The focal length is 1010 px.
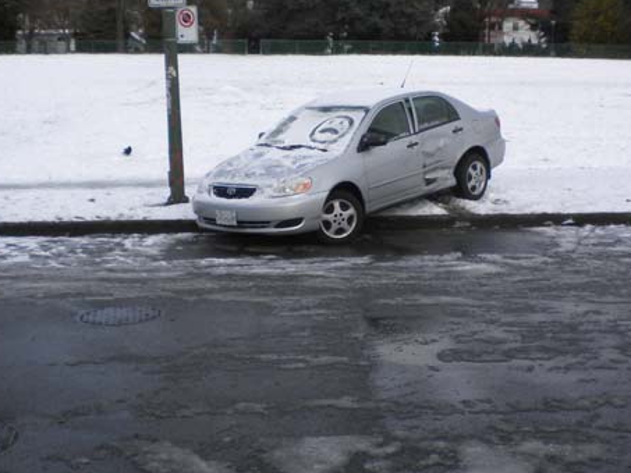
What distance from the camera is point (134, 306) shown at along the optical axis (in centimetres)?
872

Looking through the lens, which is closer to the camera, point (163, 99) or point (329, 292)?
point (329, 292)

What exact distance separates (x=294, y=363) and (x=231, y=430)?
1.30 m

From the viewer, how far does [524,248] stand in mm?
11099

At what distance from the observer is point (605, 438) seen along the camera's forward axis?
17.7 ft

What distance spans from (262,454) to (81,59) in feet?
137

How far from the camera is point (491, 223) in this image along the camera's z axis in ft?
41.6

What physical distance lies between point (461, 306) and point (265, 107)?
19.8 metres

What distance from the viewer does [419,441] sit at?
541 centimetres

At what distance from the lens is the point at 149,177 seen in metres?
16.8

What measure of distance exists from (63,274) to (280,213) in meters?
2.37

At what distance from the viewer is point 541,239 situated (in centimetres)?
1161

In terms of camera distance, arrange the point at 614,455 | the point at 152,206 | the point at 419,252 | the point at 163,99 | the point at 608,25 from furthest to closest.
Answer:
the point at 608,25 > the point at 163,99 > the point at 152,206 > the point at 419,252 > the point at 614,455

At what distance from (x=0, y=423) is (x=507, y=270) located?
545 cm

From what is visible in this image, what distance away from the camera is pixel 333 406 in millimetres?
6029

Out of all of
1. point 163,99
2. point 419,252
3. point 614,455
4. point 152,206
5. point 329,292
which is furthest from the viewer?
point 163,99

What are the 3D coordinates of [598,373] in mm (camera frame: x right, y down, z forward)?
(1840, 895, 6513)

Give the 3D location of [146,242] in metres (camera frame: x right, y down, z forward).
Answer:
(-1.97, 0.07, 12.01)

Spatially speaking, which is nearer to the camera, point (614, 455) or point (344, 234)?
point (614, 455)

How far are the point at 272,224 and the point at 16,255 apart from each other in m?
2.80

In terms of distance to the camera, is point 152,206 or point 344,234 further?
point 152,206

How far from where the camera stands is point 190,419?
588cm

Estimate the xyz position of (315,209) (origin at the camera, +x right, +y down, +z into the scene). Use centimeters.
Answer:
(0, -30, 1124)
